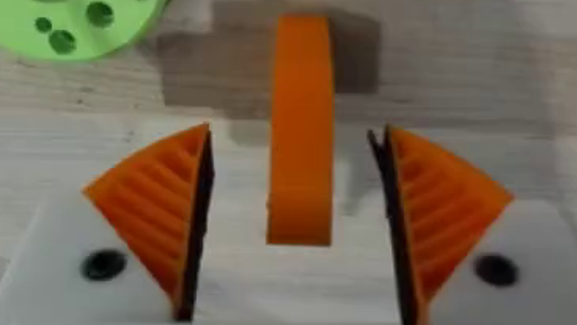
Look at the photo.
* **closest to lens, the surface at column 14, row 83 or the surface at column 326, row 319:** The surface at column 14, row 83
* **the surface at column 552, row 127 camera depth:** 25.2 cm
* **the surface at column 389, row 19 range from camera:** 22.4 cm
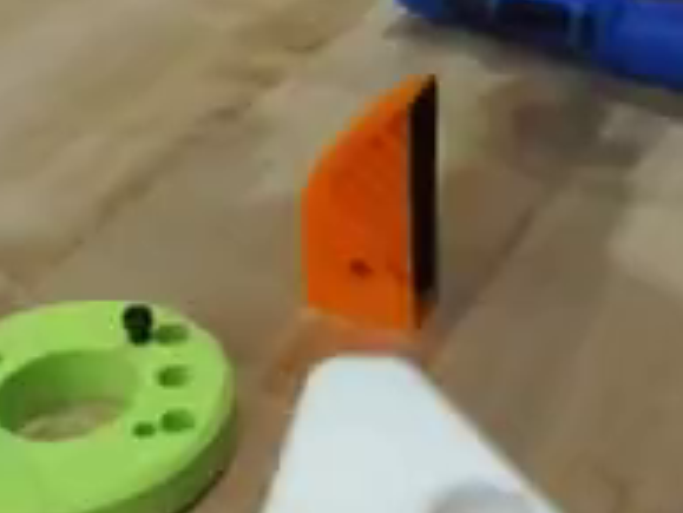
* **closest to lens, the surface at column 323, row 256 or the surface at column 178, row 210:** The surface at column 323, row 256
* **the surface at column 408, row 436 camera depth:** 14.8 cm
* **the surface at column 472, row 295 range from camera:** 44.7 cm
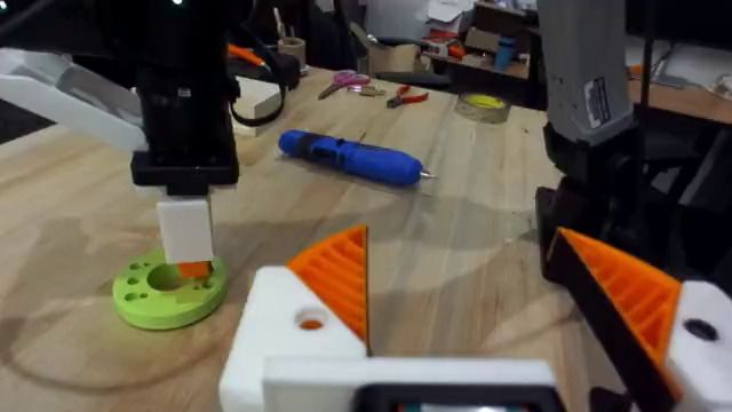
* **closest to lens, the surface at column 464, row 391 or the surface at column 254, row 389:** The surface at column 464, row 391
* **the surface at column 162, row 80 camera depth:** 25.6 cm
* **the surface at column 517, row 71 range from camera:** 181.1 cm
